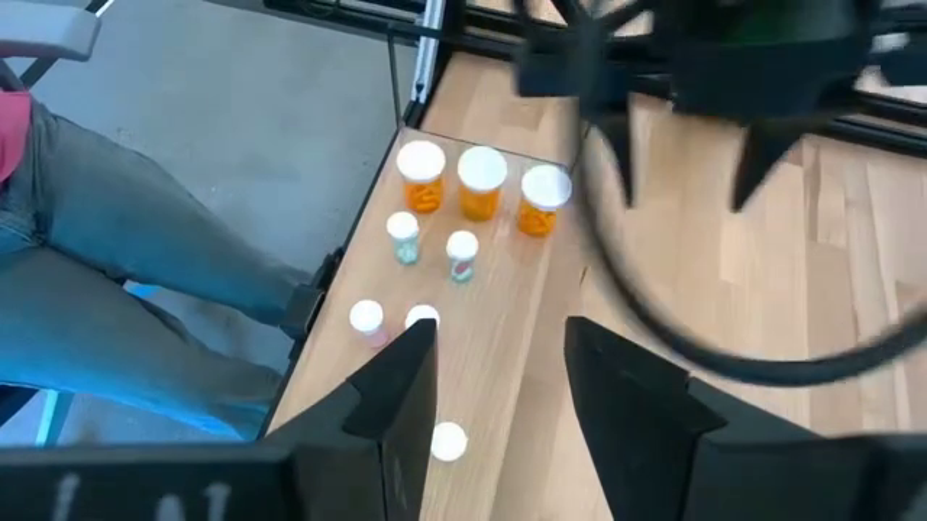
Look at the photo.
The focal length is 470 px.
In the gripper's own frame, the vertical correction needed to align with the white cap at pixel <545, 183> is 3.1 cm down.
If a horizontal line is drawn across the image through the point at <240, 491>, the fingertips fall above it.
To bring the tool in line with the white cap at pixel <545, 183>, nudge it right.
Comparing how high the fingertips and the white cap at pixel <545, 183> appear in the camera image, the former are lower.
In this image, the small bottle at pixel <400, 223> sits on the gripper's left.
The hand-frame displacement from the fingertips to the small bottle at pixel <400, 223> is 6.9 cm left, 6.1 cm down and 30.3 cm forward.
